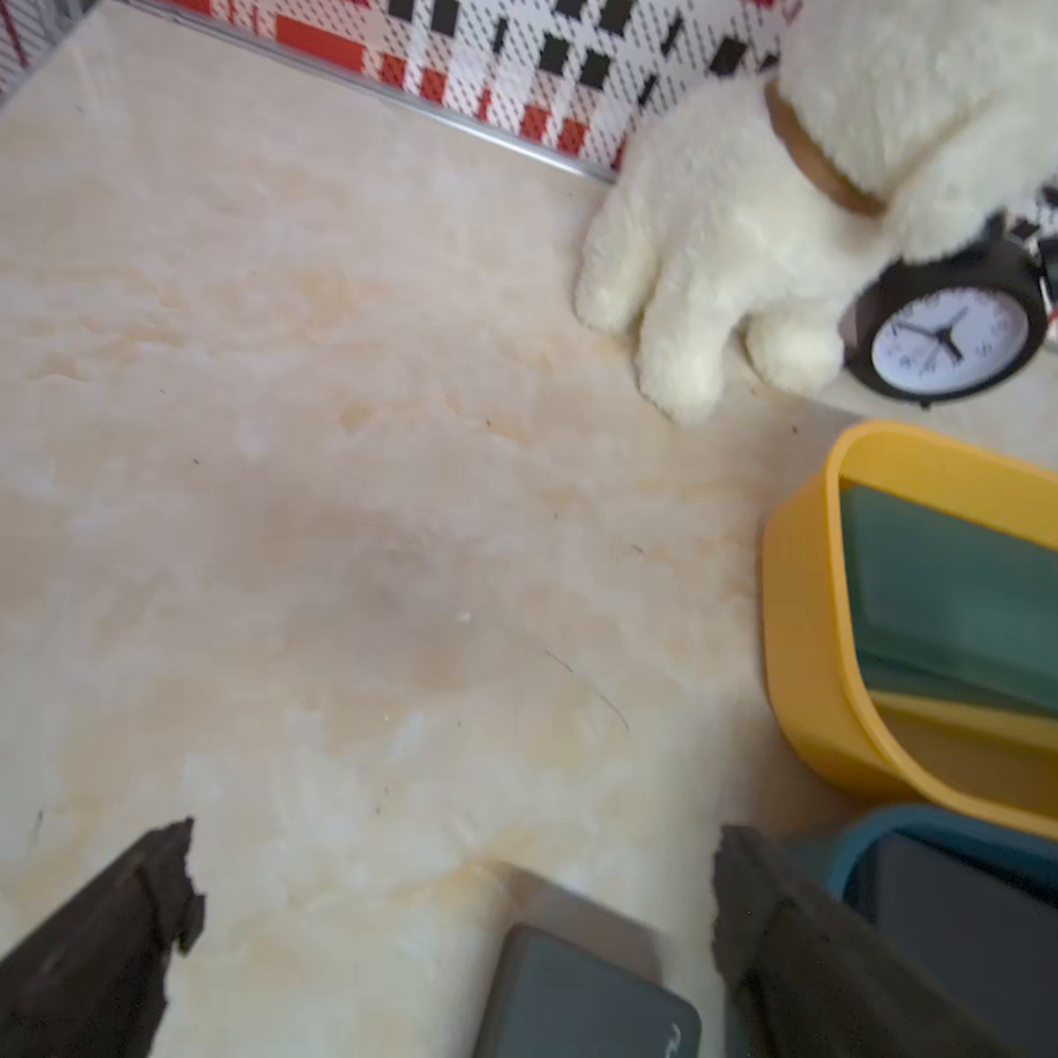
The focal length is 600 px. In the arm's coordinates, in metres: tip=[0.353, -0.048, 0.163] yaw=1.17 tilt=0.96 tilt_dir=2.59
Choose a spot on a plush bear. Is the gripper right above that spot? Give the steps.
Plush bear: pixel (823, 167)
Spot straight below the gripper: (364, 852)
Offset right in the image ≈ 0.169 m
Offset up in the image ≈ 0.242 m
Image right, in the arm's axes = (cos(yaw), sin(yaw)) = (cos(1.17), sin(1.17)) = (0.390, 0.921)
Image up, in the arm's axes = (-sin(yaw), cos(yaw)) = (-0.921, 0.390)
Move = offset right × image right + offset up × image up = 0.169 × (0.390, 0.921) + 0.242 × (-0.921, 0.390) = (-0.157, 0.250) m
New position = tip + move = (0.353, -0.048) + (-0.157, 0.250) = (0.196, 0.202) m
Length of the move = √((-0.157)² + 0.250²) = 0.295 m
Lined up (within 0.02 m)? 0.295 ≥ 0.02, so no
